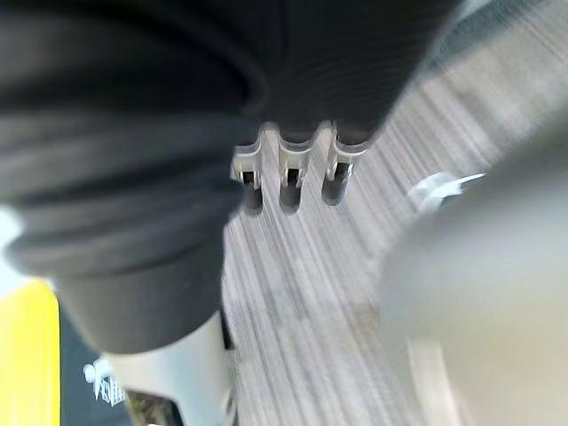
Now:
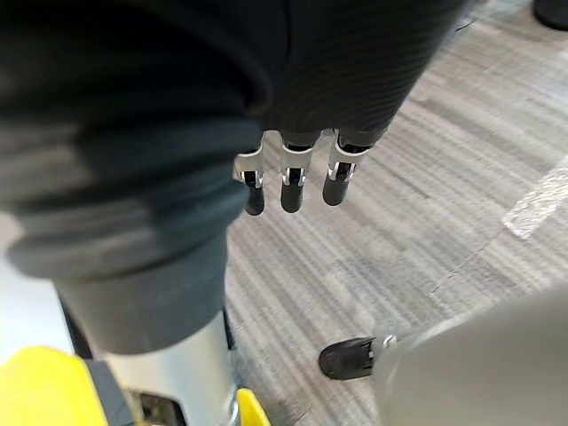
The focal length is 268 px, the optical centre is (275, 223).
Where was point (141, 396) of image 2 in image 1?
on the gripper
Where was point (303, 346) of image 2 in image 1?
[258, 305]
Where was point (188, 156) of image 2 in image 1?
on the gripper
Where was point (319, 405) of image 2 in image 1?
[256, 350]
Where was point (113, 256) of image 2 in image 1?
on the gripper
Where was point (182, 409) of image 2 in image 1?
on the gripper
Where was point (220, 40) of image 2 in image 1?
on the gripper
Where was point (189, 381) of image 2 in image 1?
on the gripper
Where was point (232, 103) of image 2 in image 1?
on the gripper
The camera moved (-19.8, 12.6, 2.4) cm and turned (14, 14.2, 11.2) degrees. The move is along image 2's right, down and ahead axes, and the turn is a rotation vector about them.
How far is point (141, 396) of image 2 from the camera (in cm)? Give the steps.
Match in image 1: it moves with the camera, so can't triangulate
Depth by eye ≈ 6.3 cm
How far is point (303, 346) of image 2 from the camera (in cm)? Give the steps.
Match in image 1: (258, 305)
Lens distortion: small
Without the rotation = (258, 305) rotated by (-14, -14.2, -11.2) degrees = (209, 399)
Parallax in x = 209 − 303 = -94 px
Pixels from centre = 209 − 275 = -66 px
Depth = (focal length × move right − pixels from centre × move ahead) / parallax = (268 × (-19.8) − (-66) × 2.4) / (-94) = (-5306.4 − (-158.4)) / (-94) = -5148 / (-94) = 54.8 cm
